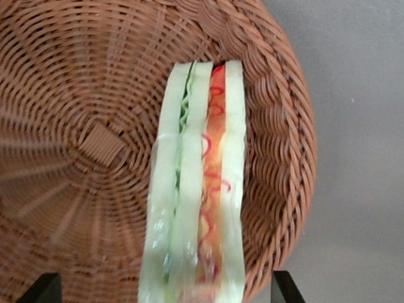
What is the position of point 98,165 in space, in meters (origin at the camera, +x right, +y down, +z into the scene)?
(-0.078, 0.010, 0.280)

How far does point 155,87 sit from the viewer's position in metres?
0.26

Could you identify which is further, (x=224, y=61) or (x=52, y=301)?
(x=224, y=61)

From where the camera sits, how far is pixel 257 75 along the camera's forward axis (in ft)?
0.74

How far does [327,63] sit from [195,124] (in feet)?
0.36

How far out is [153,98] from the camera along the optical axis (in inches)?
10.22

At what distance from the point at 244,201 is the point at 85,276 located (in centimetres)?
14.6

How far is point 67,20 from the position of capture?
248 mm

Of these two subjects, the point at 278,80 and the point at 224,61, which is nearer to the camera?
the point at 278,80

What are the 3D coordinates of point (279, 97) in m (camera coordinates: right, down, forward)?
(0.046, -0.032, 0.214)

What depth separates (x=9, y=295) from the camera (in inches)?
11.41

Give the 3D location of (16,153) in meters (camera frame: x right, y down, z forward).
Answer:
(-0.143, 0.001, 0.286)

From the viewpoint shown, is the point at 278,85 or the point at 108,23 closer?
the point at 278,85

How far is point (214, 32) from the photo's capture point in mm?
232

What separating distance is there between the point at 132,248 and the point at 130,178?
0.06m

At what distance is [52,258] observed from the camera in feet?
1.00

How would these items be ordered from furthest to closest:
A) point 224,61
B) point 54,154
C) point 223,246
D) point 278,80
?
point 54,154 > point 224,61 > point 278,80 > point 223,246

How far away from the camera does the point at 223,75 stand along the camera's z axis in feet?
0.73

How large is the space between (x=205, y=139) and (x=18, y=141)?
16.1cm

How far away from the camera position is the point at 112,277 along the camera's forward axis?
0.30 m

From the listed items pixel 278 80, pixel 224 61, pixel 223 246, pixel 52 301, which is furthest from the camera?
pixel 224 61

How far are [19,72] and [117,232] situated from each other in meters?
0.14

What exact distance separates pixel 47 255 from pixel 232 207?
0.19 metres
